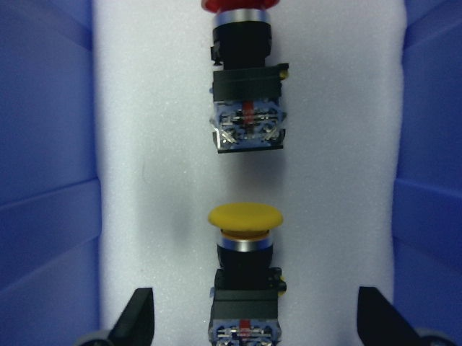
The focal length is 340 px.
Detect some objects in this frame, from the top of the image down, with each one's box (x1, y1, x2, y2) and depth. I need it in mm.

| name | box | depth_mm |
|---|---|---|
| white foam sheet | [94, 0, 406, 346] | 191 |
| blue plastic bin | [0, 0, 462, 346] | 152 |
| yellow push button switch | [209, 203, 283, 235] | 173 |

